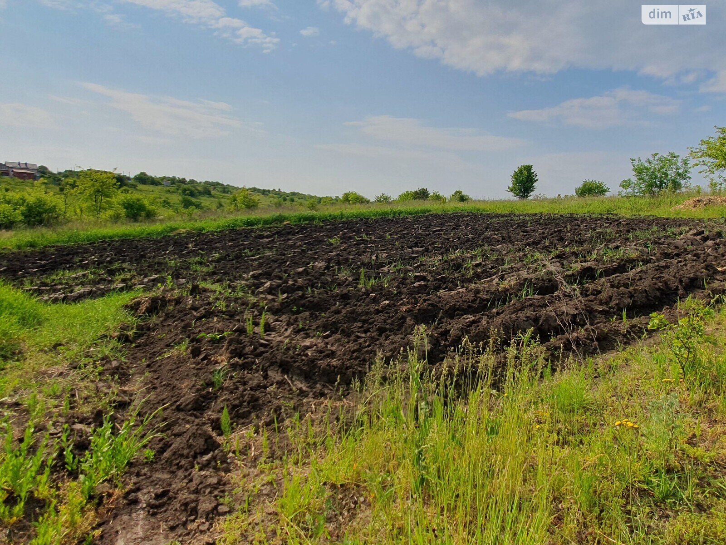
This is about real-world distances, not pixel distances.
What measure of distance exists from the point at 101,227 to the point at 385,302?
17.2 metres

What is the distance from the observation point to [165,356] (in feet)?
14.1

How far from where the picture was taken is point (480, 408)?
315 cm

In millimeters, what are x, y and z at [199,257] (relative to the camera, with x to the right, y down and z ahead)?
(-4138, -374, 9828)

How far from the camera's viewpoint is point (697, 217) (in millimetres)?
17297

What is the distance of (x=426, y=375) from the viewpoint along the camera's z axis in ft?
9.78

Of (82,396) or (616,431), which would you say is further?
(82,396)

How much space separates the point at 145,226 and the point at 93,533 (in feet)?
58.7

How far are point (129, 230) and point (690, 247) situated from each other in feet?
61.7

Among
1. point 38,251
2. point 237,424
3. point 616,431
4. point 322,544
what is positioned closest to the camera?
point 322,544

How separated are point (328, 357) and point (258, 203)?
1203 inches

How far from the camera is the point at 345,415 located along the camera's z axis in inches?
126

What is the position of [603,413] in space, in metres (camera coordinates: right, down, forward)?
(1.82, 1.06, 2.93)

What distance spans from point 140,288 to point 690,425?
7.59 meters

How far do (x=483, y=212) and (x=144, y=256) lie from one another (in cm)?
2068

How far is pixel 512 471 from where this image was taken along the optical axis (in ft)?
7.45

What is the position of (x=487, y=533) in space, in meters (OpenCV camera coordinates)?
(0.59, 1.24, 1.85)

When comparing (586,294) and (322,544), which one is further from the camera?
(586,294)

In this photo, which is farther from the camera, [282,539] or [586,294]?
[586,294]

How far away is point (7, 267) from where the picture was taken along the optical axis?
29.7 ft

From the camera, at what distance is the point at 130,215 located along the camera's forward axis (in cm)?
2247

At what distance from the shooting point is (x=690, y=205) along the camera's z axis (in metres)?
19.5

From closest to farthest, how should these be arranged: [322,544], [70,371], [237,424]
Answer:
1. [322,544]
2. [237,424]
3. [70,371]
